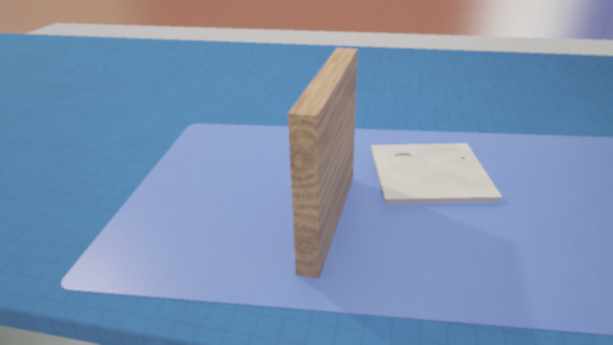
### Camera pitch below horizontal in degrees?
31 degrees

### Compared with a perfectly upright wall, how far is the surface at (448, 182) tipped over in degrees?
90 degrees

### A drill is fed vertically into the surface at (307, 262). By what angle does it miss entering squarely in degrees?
90 degrees

